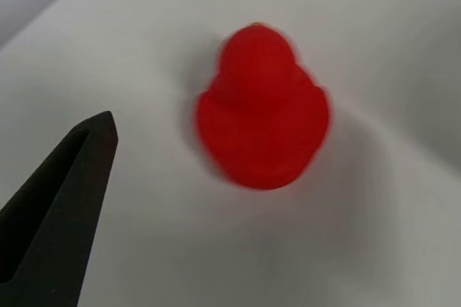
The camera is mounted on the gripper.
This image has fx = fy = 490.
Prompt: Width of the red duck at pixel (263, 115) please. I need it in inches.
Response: 1.8 inches

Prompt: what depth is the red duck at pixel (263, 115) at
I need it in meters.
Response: 0.165 meters

